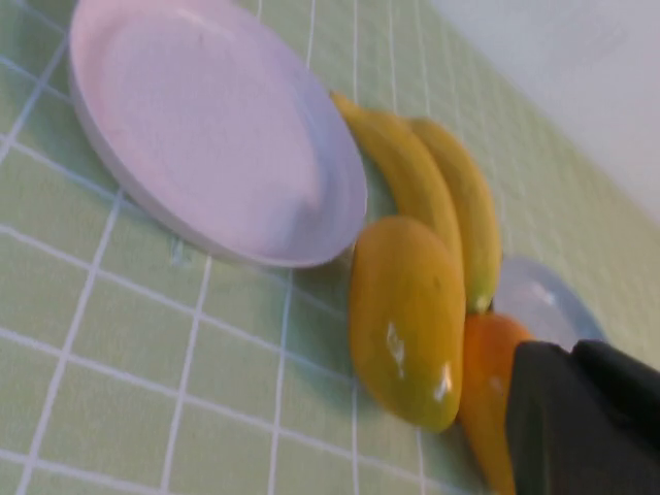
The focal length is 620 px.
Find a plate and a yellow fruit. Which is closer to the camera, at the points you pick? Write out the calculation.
Plate: pixel (207, 119), depth: about 34.4 cm
Yellow fruit: pixel (406, 301), depth: about 30.4 cm
Depths: 30.4 < 34.4
Answer: yellow fruit
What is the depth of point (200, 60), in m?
0.365
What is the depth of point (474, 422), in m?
0.347
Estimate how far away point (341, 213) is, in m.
0.376
